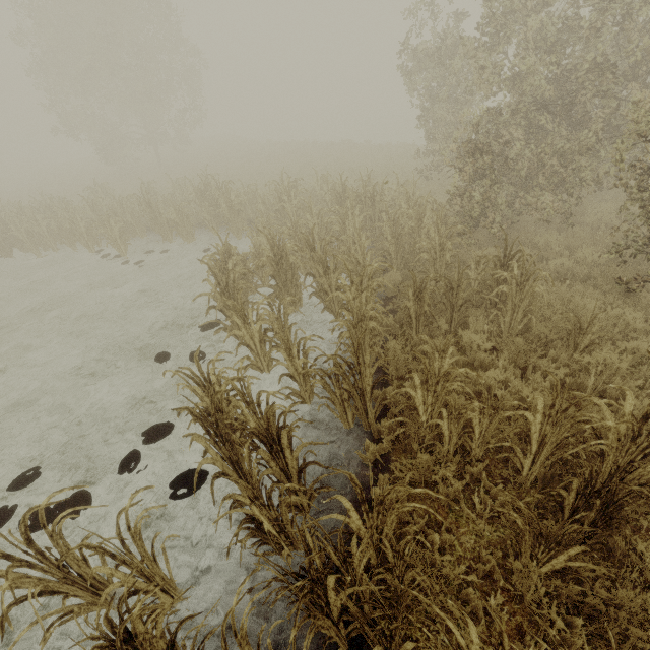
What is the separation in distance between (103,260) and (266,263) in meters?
9.10

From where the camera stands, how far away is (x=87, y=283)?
1094 centimetres

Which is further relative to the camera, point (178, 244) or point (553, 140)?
point (178, 244)

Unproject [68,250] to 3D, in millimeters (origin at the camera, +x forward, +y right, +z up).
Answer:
(13898, -10967, 3192)

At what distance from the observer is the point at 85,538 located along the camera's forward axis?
10.6 feet

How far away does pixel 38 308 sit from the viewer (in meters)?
9.99

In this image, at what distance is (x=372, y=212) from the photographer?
9.60m

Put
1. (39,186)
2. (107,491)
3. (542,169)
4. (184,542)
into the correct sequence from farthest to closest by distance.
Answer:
(39,186)
(542,169)
(107,491)
(184,542)

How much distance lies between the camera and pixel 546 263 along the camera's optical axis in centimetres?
783

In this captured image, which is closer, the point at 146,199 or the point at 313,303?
the point at 313,303

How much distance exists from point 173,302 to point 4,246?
10.4 metres

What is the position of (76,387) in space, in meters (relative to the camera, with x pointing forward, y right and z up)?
(6.86, -5.24, -1.32)

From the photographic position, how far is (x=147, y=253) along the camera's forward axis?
12094 millimetres

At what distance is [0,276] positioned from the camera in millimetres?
12477

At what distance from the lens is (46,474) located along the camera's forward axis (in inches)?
206

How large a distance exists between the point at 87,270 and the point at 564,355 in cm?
1430

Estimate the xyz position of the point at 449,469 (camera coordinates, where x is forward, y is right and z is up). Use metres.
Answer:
(3.82, 1.46, -1.70)

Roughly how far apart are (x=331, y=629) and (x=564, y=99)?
414 inches

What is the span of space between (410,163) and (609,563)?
17.8 meters

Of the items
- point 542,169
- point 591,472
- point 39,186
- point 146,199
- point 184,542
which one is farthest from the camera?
point 39,186

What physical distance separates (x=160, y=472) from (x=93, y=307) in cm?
692

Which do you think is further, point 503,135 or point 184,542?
point 503,135

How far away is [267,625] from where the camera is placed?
10.6 feet
